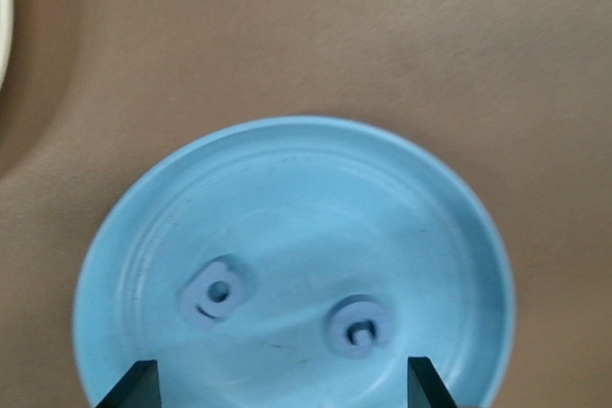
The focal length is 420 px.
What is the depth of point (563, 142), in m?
0.210
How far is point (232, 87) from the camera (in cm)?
19.1
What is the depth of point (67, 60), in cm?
18.2
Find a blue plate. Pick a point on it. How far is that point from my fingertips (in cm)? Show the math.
Where the fingertips would meet: at (283, 366), depth ≈ 16.4 cm
Blue plate: at (280, 229), depth ≈ 20.0 cm
Ahead = object depth - fingertip depth = 20.0 - 16.4 = 3.6 cm
Right of the fingertips ≈ -0.4 cm
Down from the fingertips ≈ -5.2 cm
Distance = √(ahead² + right² + down²) = √(3.6² + (-0.4)² + (-5.2)²) = 6.3 cm
